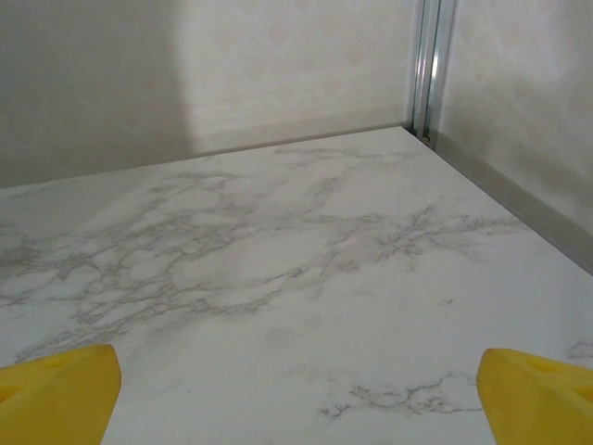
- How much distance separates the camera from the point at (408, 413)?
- 18.0 cm, roughly.
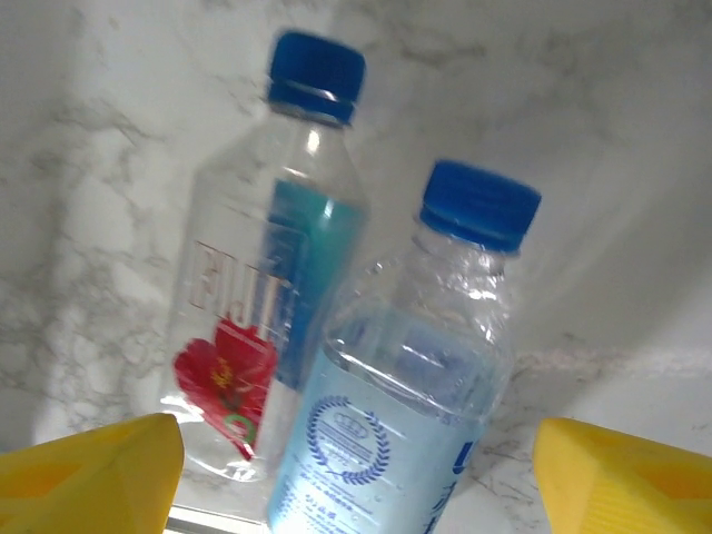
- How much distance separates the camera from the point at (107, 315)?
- 25.4 cm, roughly.
